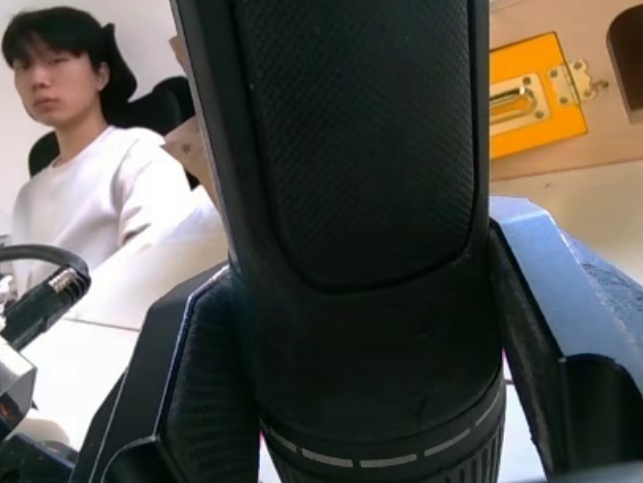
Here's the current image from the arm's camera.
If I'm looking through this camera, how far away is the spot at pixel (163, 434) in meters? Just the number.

0.061

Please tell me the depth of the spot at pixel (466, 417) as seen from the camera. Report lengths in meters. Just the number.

0.082

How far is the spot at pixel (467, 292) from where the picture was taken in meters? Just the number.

0.075

